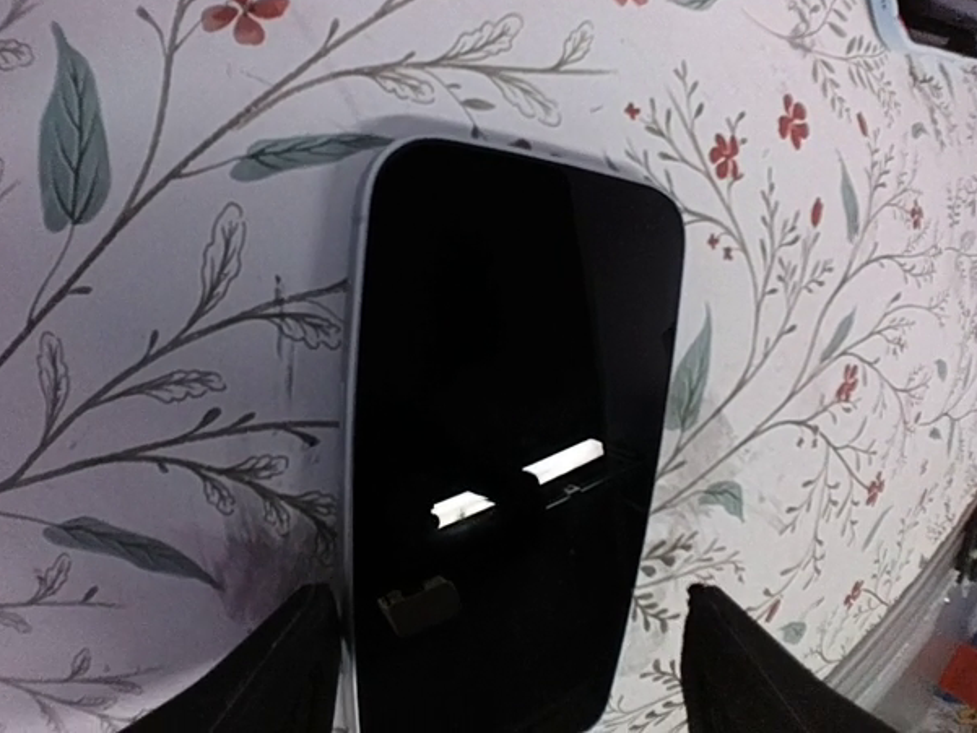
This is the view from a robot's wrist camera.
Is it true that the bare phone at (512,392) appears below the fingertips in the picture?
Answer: No
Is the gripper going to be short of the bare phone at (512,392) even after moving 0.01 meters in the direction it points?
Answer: Yes
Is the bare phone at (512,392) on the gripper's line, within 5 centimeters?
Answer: Yes
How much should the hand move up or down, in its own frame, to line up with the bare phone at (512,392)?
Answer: Up by 0.034 meters
